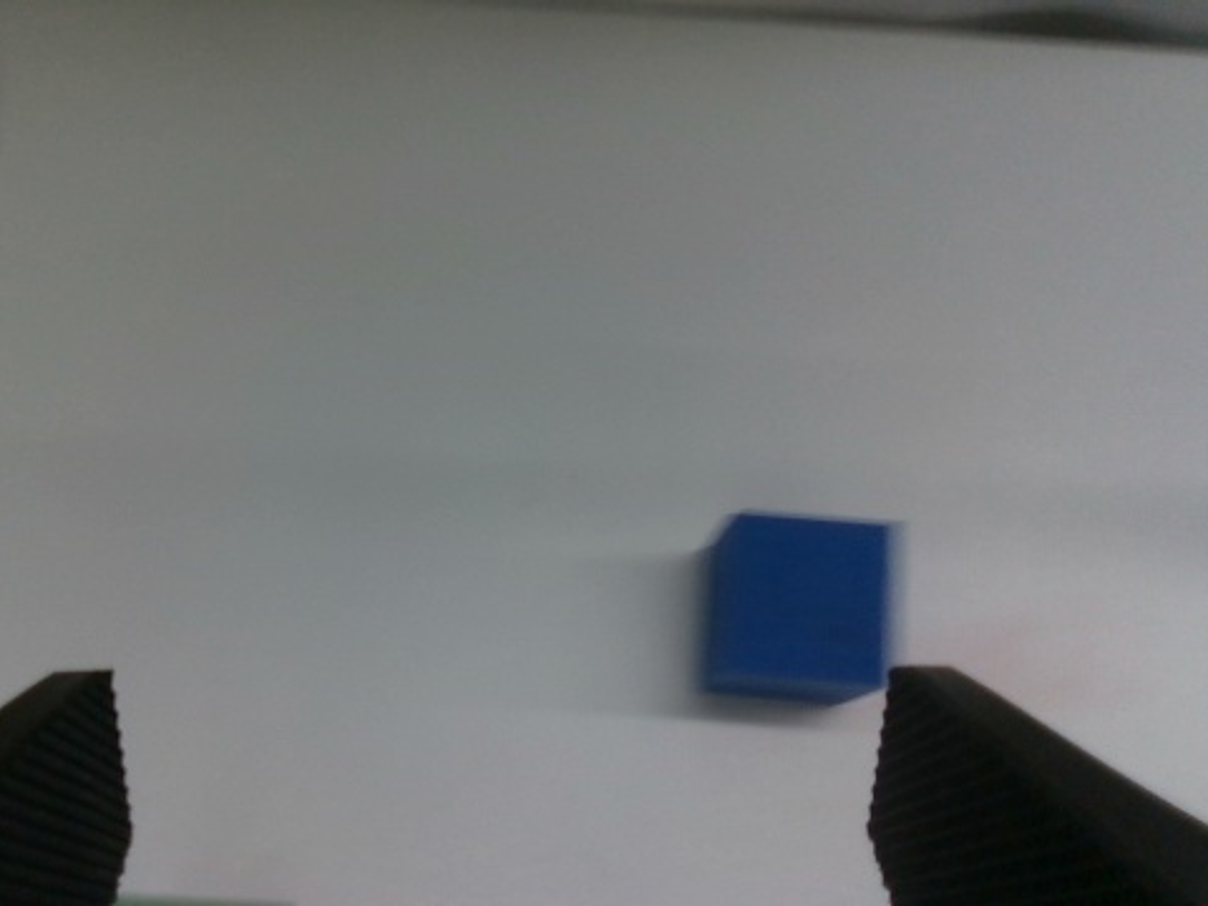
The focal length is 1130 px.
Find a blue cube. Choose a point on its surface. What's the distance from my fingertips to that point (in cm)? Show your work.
Where the fingertips would meet: pixel (510, 765), depth ≈ 11.9 cm
Blue cube: pixel (796, 582), depth ≈ 35.0 cm
Forward = object depth - fingertip depth = 35.0 - 11.9 = 23.1 cm
Right of the fingertips ≈ 10.2 cm
Down from the fingertips ≈ 0.6 cm
Total distance = √(forward² + right² + down²) = √(23.1² + 10.2² + 0.6²) = 25.3 cm
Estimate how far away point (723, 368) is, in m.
0.439
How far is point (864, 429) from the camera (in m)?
0.430
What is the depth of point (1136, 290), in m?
0.451
